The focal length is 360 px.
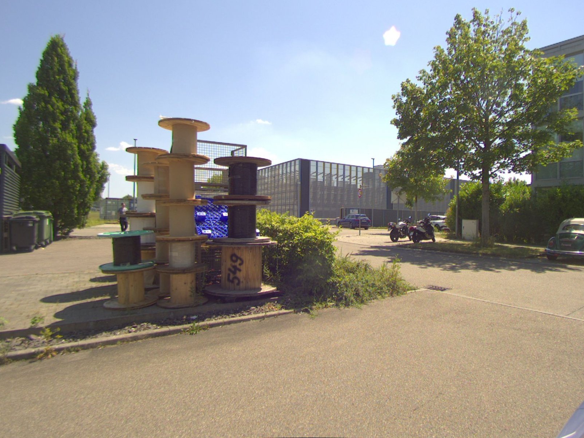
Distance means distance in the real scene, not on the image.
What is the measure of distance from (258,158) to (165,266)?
7.30 ft

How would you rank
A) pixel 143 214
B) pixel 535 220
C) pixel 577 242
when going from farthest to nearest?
pixel 535 220 → pixel 577 242 → pixel 143 214

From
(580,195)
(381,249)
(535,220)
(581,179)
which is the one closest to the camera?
(381,249)

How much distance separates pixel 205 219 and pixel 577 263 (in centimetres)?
1130

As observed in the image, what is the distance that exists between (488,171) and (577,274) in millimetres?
6947

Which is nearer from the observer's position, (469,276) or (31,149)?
(469,276)

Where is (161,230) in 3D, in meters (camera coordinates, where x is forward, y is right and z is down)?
(6.24, -2.20, 0.19)

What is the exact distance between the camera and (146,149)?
7134mm

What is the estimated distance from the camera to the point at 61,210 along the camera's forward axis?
17.1m

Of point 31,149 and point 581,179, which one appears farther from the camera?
point 581,179

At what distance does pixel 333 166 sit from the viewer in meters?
53.4

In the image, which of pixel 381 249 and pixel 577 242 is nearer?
pixel 577 242

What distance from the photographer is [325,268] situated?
21.1ft

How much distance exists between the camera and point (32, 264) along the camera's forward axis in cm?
988

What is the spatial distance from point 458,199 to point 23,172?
2197 centimetres

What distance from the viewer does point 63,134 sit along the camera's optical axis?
16939 mm

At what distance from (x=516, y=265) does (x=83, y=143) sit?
19128 millimetres

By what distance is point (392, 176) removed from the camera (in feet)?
85.3

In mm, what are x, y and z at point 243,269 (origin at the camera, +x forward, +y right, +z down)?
(6134, -802, 822)

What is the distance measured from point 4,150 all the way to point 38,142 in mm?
4670

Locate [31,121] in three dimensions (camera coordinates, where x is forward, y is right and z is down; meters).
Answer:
(16.97, -11.77, -4.25)

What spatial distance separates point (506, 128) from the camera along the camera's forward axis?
14.7m

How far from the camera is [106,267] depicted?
551 centimetres
